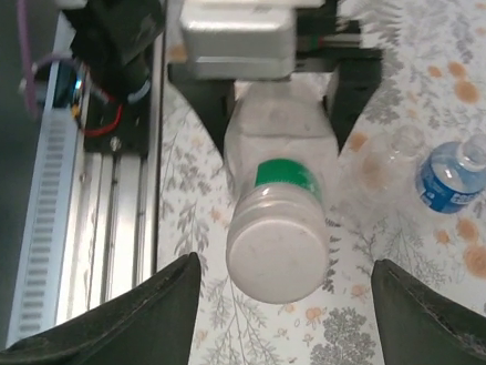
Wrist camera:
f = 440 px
Prompt: Would a robot be mistaken if it reported that the white cap at pixel <278, 237> appears right of the blue-labelled bottle at pixel <452, 176> in the camera image?
[A] yes [B] no
Response: A

Prompt: If the blue-labelled bottle at pixel <452, 176> is pushed straight away from the white cap at pixel <278, 237>, which way does the blue-labelled bottle at pixel <452, 176> slide in the image, right or left?
[A] right [B] left
Response: A

Prompt: If a printer prints this photo starting from its bottom edge, which of the white cap at pixel <278, 237> or the blue-labelled bottle at pixel <452, 176> gets printed first?
[A] the white cap [B] the blue-labelled bottle
Response: A

Prompt: With two side-by-side cameras at this spot, which would have the bigger pixel offset between views: the blue-labelled bottle at pixel <452, 176> or the white cap at pixel <278, 237>?
[A] the blue-labelled bottle [B] the white cap
Response: B

